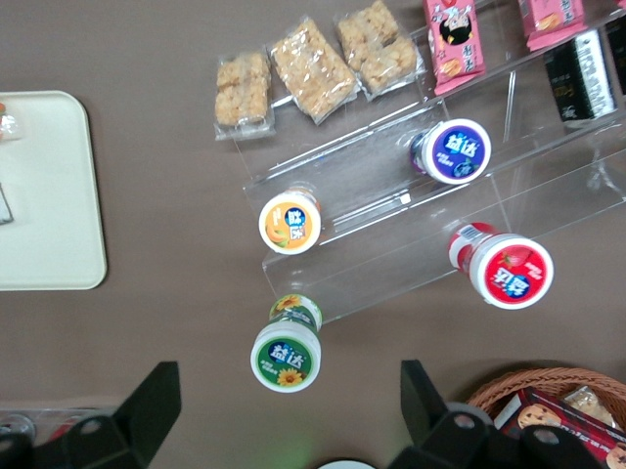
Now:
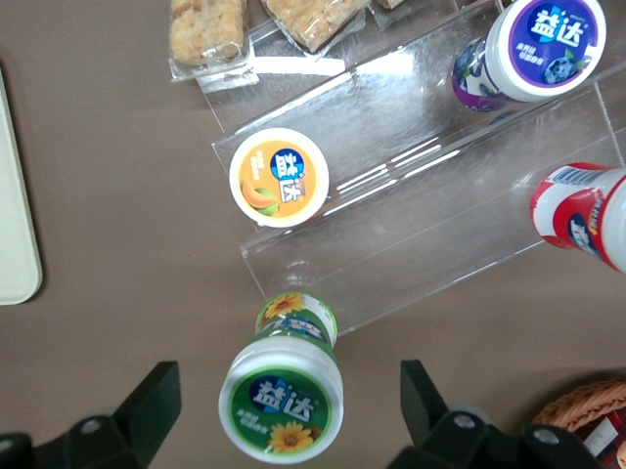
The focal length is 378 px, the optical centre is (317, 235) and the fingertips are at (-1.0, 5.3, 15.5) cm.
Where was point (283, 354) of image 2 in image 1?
[288, 331]
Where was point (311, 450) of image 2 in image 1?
[300, 385]
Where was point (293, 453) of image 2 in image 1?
[291, 386]
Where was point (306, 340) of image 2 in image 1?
[301, 324]
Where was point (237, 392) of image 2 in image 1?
[261, 350]
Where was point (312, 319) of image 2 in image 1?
[305, 312]
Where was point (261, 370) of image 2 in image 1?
[275, 339]
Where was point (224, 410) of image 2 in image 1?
[253, 360]
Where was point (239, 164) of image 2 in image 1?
[265, 215]
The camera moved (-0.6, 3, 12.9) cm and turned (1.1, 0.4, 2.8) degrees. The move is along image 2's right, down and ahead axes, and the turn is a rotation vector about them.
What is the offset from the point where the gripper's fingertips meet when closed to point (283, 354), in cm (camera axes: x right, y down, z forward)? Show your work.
Match in image 1: (288, 331)
Lens distortion: small
With the camera's turn undone = (288, 331) rotated by (-1.1, -0.4, -2.8) degrees = (290, 340)
Shift in y = 340 - 354 = -14 px
Pixels from centre = 340 - 235 = 105 px
Depth = (focal length × move down - pixels from centre × move ahead) / shift = (378 × 3 - 105 × 12.9) / (-14) = (1134 - 1354.5) / (-14) = -220.5 / (-14) = 15.8 cm
Right of the camera = (x - centre x) × depth / focal length = (283 - 317) × 15.8 / 378 = -1.4 cm
Down from the camera = (y - centre y) × depth / focal length = (354 - 235) × 15.8 / 378 = 5.0 cm
Offset = (right, down, depth) - fingertips = (-1.4, 5.0, 15.8) - (-1.0, 5.3, 15.5) = (-0.4, -0.3, 0.3) cm
Is that point where the fingertips would close? yes
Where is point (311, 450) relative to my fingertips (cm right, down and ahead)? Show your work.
Match in image 1: (300, 385)
Lens distortion: small
With the camera's turn undone = (300, 385) rotated by (-1.1, -0.4, -2.8) degrees = (305, 394)
Shift in y = 394 - 450 = -56 px
Pixels from centre = 394 - 235 = 159 px
Depth = (focal length × move down - pixels from centre × move ahead) / shift = (378 × 3 - 159 × 12.9) / (-56) = (1134 - 2051.1) / (-56) = -917.1 / (-56) = 16.4 cm
Right of the camera ≈ -0.3 cm
Down from the camera ≈ 9.5 cm
Offset = (right, down, depth) - fingertips = (-0.3, 9.5, 16.4) - (-1.0, 5.3, 15.5) = (0.7, 4.2, 0.9) cm
Is that point where the fingertips would close? no
